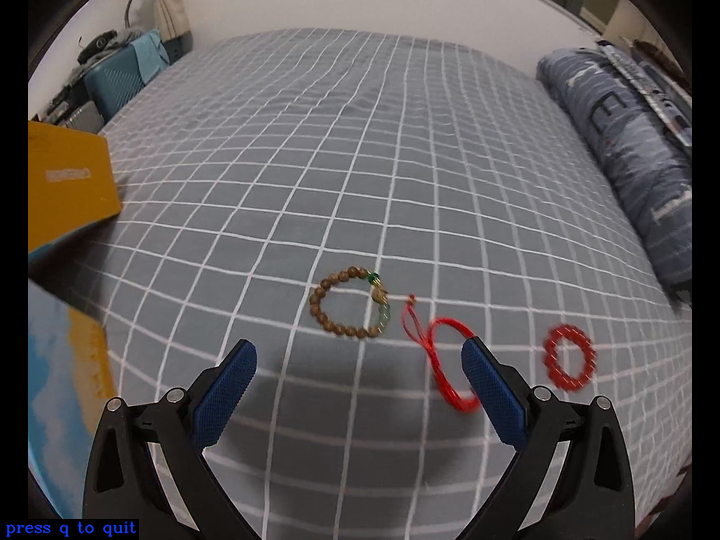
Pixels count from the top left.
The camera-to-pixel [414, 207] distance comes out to 25 centimeters.
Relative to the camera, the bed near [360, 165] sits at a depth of 28 centimeters.
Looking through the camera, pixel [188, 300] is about 18 centimeters away.
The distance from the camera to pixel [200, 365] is 15 centimeters.
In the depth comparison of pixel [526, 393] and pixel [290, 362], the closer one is pixel [526, 393].
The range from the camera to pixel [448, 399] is 16 centimeters.
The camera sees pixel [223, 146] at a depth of 30 centimeters.
